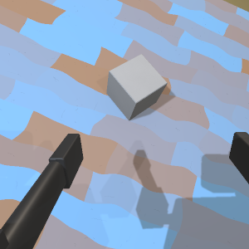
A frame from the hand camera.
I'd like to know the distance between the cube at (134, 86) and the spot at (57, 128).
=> ~0.107 m
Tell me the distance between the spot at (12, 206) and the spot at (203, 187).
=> ~0.219 m
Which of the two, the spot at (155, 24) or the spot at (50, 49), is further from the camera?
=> the spot at (155, 24)
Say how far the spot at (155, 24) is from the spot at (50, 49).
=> ~0.178 m
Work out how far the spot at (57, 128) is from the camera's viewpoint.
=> ~0.247 m
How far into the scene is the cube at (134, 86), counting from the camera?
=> ~0.226 m
